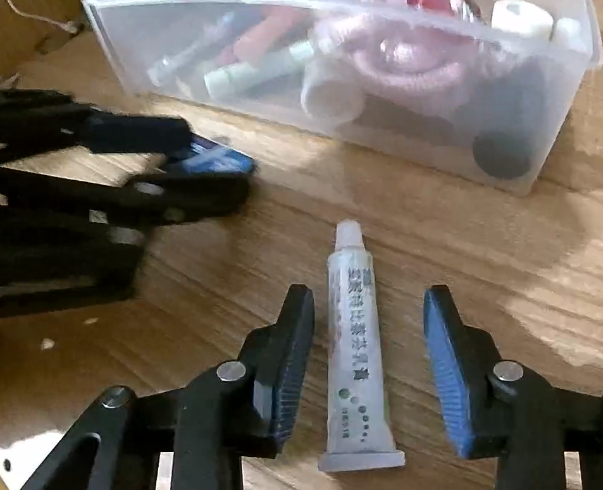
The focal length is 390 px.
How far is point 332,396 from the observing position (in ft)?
0.36

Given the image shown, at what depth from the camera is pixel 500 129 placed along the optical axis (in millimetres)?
125

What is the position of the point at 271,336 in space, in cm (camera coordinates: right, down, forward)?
(-0.8, 2.2, 9.5)

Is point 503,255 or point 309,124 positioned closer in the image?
point 503,255

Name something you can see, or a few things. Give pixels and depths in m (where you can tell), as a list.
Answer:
- white tube [354, 351]: 0.116 m
- clear plastic bin [576, 48]

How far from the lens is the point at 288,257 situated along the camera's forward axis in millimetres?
153

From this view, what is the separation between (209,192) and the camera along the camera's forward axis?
5.86 inches

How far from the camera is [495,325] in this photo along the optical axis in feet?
0.40

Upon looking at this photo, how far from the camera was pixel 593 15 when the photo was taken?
0.309 ft

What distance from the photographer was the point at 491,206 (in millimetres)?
147

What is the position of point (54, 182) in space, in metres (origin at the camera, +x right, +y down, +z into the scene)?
(-0.075, -0.016, 0.100)

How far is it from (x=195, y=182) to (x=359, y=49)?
0.08 metres

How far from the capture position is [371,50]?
0.409 ft

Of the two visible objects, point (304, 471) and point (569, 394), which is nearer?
point (569, 394)

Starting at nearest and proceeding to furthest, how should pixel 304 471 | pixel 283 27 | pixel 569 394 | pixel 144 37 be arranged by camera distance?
1. pixel 569 394
2. pixel 304 471
3. pixel 283 27
4. pixel 144 37

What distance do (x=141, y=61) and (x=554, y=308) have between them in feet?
0.81

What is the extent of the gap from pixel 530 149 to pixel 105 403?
15.5 cm

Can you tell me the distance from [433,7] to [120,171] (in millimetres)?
179
